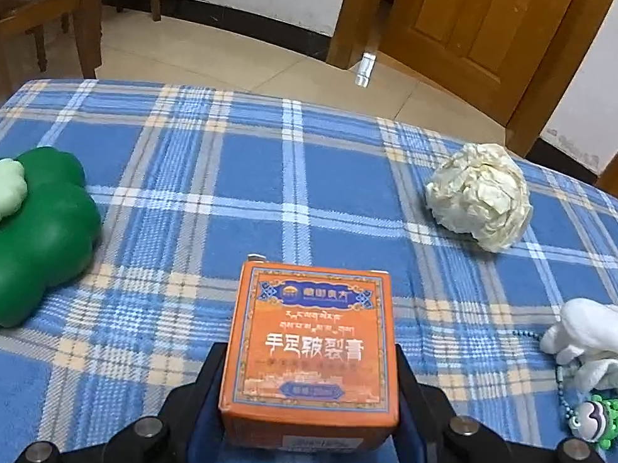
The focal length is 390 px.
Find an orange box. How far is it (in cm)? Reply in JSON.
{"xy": [310, 348], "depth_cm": 9.9}
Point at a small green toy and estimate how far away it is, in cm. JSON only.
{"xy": [600, 420], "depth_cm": 13.0}
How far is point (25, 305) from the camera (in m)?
0.118
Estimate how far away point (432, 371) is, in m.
0.151
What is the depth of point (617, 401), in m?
0.135
